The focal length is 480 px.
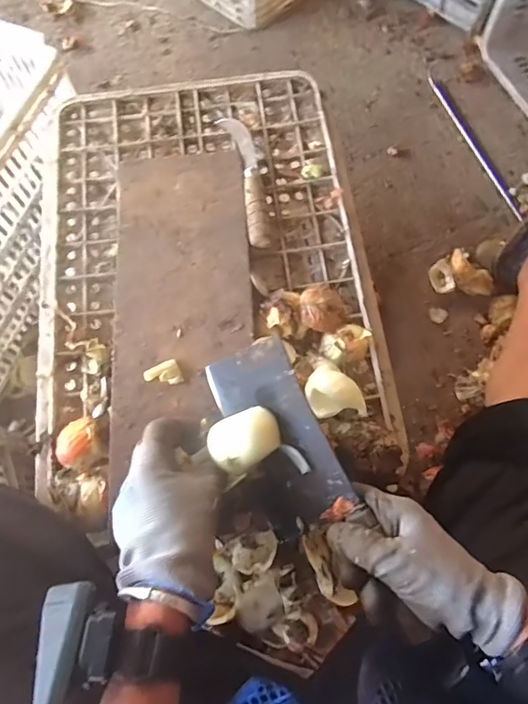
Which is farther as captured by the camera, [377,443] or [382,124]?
[382,124]

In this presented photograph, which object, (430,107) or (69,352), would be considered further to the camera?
(430,107)

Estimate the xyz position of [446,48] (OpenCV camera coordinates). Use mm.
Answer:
(360, -598, 945)

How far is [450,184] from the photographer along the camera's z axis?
2.826 feet

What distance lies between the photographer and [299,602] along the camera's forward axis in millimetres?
558

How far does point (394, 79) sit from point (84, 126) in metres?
0.633

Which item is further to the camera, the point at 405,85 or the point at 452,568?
the point at 405,85

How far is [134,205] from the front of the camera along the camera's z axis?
19.83 inches

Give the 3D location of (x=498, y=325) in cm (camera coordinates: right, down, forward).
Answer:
(35.3, -4.0, 72.1)

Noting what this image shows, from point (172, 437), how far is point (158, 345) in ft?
0.415

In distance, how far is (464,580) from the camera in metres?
0.307

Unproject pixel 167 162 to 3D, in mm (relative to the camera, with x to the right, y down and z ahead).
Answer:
(-108, -212, 536)

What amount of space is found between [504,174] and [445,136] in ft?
0.411

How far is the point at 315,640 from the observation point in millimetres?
549

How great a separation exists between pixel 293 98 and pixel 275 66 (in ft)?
1.450

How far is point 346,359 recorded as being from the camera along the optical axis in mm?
458

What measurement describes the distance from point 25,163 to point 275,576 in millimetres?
607

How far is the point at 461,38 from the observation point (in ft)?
3.085

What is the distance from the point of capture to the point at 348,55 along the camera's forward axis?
94.1 centimetres

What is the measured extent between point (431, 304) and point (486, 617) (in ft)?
1.797

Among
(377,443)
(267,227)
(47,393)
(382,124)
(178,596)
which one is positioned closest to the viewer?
(178,596)

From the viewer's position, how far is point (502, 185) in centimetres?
84.7

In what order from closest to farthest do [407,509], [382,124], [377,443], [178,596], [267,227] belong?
1. [178,596]
2. [407,509]
3. [377,443]
4. [267,227]
5. [382,124]
